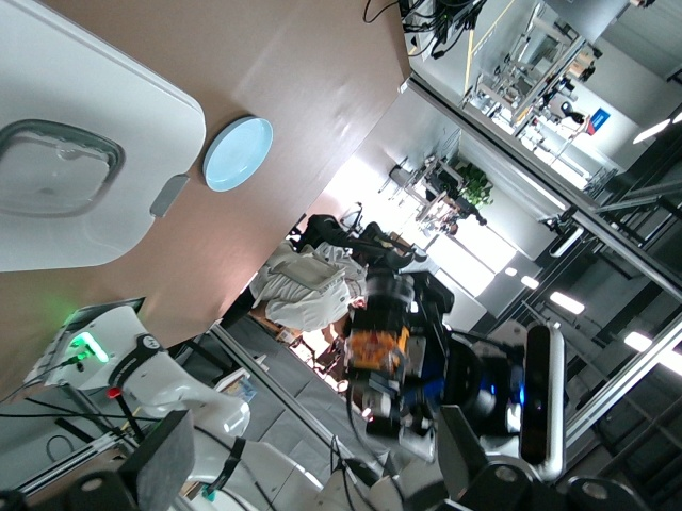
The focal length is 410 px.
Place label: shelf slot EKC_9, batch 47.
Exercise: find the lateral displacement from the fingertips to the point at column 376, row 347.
With respect to the gripper tips, the lateral displacement of the point at column 376, row 347 is 1.3in to the right.
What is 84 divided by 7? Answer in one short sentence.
84 divided by 7 is 12.
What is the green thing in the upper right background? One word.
Plant
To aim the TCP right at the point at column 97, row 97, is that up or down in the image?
Going by the hand-eye camera, the hand must shift toward the point at column 97, row 97 up.
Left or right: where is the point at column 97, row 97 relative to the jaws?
With respect to the fingers, the point at column 97, row 97 is located on the left.
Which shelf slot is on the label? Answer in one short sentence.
The shelf slot is EKC_9.
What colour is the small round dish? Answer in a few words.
Light blue
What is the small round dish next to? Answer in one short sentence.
The small round dish is next to the large white container.
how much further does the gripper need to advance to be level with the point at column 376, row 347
Depth-wise, along the approach, the point at column 376, row 347 lies in front of the fingers by 5.2in.
